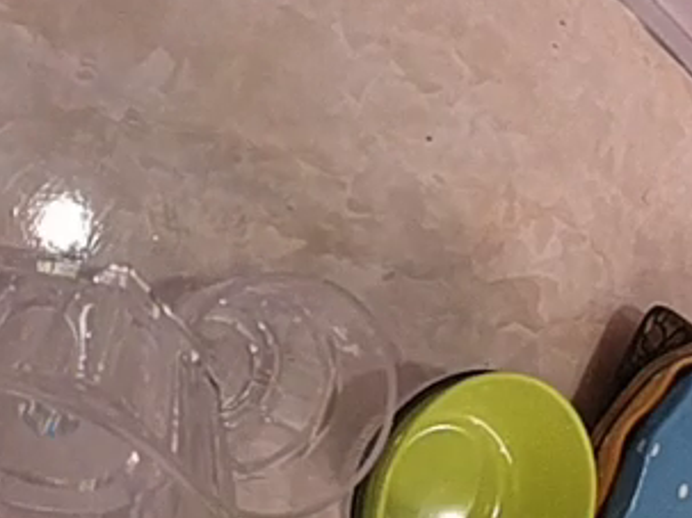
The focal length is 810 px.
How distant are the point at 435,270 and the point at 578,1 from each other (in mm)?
183

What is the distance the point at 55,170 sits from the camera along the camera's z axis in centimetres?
31.1

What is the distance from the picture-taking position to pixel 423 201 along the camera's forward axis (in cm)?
38.7

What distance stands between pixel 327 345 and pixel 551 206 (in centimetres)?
14.8

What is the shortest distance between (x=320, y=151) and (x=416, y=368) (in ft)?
0.370

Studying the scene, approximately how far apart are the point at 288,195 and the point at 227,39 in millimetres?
74

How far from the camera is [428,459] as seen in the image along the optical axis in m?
0.349

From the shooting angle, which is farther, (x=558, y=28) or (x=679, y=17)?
(x=679, y=17)

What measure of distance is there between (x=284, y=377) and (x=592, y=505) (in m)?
0.150

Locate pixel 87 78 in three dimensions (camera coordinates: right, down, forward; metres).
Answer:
(-0.105, -0.075, 0.316)

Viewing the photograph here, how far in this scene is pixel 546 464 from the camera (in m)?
0.351

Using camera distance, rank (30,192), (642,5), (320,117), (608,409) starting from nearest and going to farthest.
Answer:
1. (30,192)
2. (320,117)
3. (608,409)
4. (642,5)

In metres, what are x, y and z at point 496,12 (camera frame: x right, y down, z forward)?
(0.081, -0.129, 0.408)

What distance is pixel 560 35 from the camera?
42.7cm

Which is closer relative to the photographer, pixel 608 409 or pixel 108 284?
pixel 108 284

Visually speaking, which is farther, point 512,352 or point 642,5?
point 642,5

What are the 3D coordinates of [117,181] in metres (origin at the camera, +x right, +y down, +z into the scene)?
(-0.094, -0.032, 0.322)

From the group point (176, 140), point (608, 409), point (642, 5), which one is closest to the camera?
point (176, 140)

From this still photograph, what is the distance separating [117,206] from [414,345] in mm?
155

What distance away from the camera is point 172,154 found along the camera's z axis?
1.091 ft

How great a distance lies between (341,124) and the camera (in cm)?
36.8

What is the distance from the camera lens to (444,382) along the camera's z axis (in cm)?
31.8

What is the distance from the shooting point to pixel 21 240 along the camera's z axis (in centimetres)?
30.5
